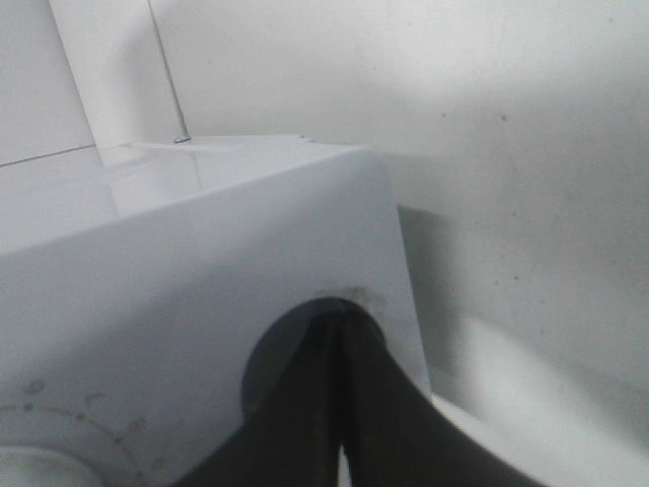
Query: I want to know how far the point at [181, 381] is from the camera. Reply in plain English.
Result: 3.6 inches from the camera.
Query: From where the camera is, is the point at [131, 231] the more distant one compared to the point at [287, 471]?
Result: Yep.
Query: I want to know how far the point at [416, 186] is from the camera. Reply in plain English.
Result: Depth: 5.2 inches.
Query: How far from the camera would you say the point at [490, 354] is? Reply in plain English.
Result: Somewhere near 4.8 inches.
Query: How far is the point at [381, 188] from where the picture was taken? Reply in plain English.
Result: 4.1 inches, roughly.
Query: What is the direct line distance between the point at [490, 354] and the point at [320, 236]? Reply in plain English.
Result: Just about 2.1 inches.
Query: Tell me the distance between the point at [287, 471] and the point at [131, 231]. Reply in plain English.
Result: Estimated: 1.8 inches.
